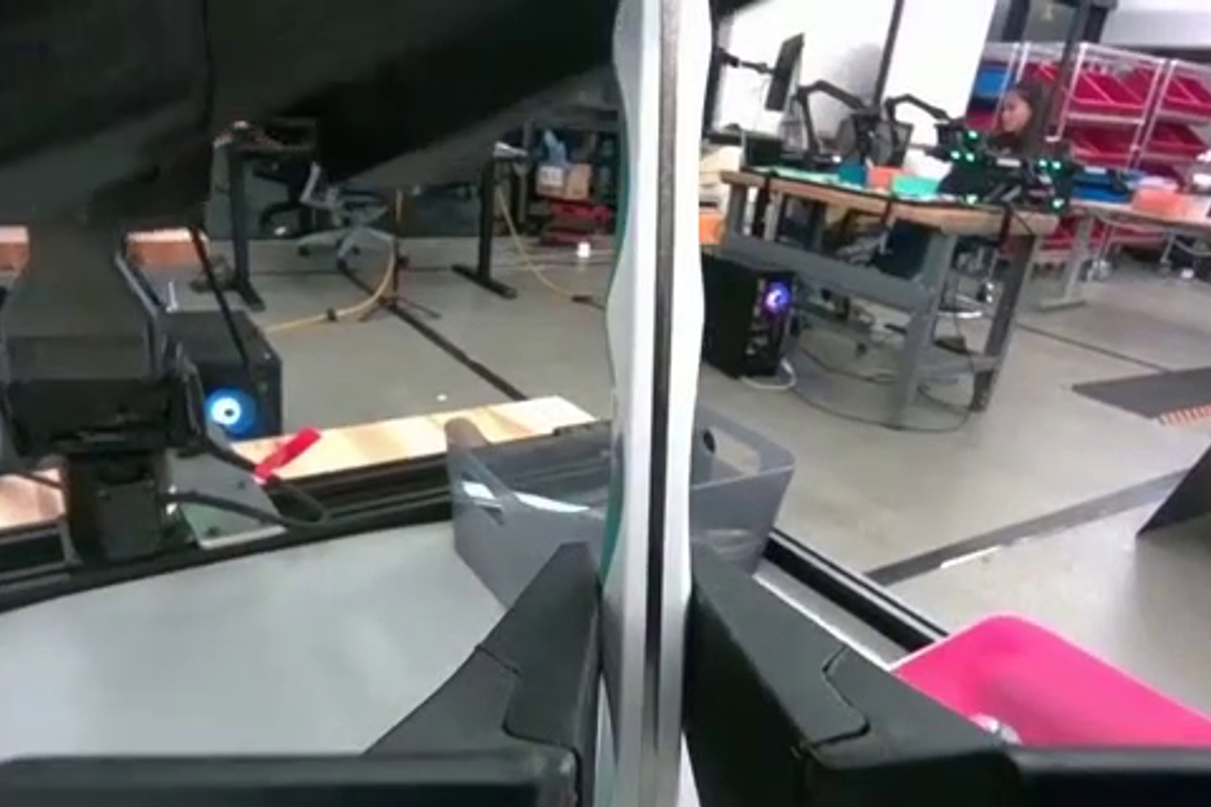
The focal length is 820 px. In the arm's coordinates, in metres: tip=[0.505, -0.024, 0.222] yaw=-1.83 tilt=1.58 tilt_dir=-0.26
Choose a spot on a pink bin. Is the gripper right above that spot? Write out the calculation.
Pink bin: pixel (1007, 672)
Spot straight below the gripper: (653, 583)
Offset right in the image: about 0.209 m
Offset up in the image: about 0.234 m (measured parallel to the ground, though from here the point appears below the landing spot)
Image right, in the arm's axes = (cos(yaw), sin(yaw)) = (cos(-1.83), sin(-1.83)) = (-0.256, -0.967)
Image up, in the arm's axes = (-sin(yaw), cos(yaw)) = (0.967, -0.256)
Move = offset right * image right + offset up * image up = 0.209 * (-0.256, -0.967) + 0.234 * (0.967, -0.256) = (0.173, -0.262) m
Goal = tip + move = (0.505, -0.024) + (0.173, -0.262) = (0.678, -0.286) m
Distance to move = sqrt(0.173^2 + (-0.262)^2) = 0.314 m
Lined up (within 0.02 m)? 0.314 >= 0.02, so no
